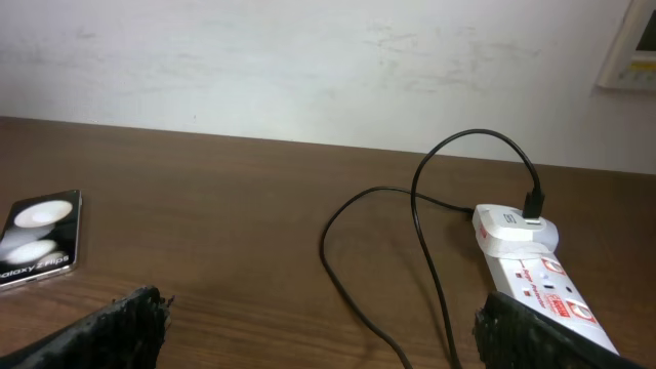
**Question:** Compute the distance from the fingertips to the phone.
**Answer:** The phone is located 0.435 meters from the end effector's fingertips.

